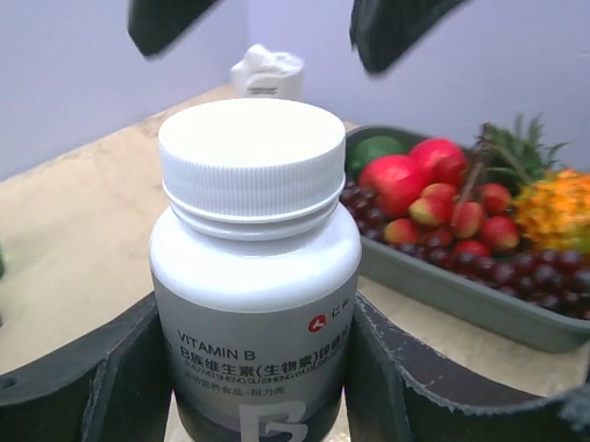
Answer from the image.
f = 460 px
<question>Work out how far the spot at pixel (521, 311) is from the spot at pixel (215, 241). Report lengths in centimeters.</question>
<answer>37.0 cm.</answer>
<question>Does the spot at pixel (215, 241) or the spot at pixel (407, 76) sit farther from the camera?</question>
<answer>The spot at pixel (407, 76).</answer>
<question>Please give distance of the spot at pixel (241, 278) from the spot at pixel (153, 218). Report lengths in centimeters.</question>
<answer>49.7 cm.</answer>
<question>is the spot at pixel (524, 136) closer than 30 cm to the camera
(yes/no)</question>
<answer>No.</answer>
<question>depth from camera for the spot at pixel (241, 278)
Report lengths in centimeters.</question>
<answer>8.8 cm.</answer>
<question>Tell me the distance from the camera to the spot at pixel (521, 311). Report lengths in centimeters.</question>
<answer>38.6 cm.</answer>
